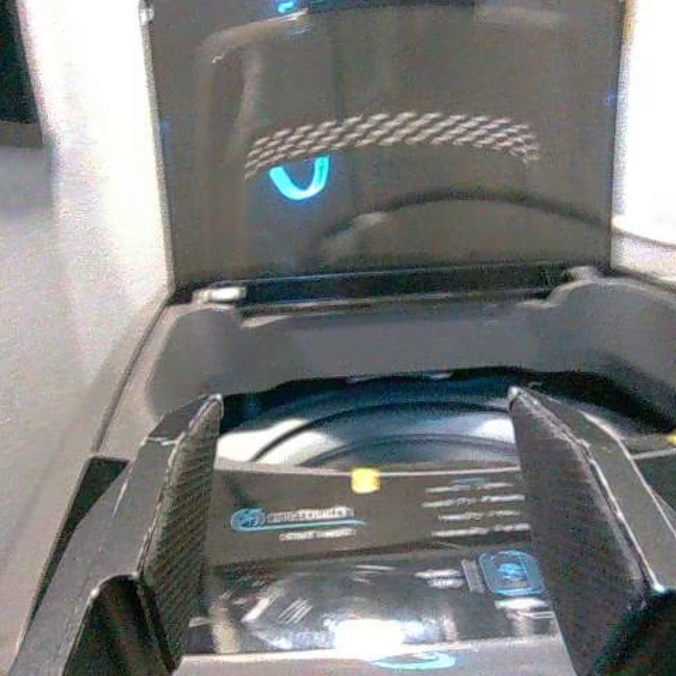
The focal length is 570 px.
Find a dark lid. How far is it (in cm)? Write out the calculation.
Location: (379, 134)
Edges: (162, 145), (613, 145)
Size in the image = 613 - 162 = 451 px
Physical size ~ 40.4 cm
Depth = focal length * physical size / size in the image = 570 * 40.4 / 451 = 51.1 cm
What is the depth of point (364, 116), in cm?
50.1
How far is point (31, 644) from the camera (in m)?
0.06
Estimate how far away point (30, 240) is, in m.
0.59
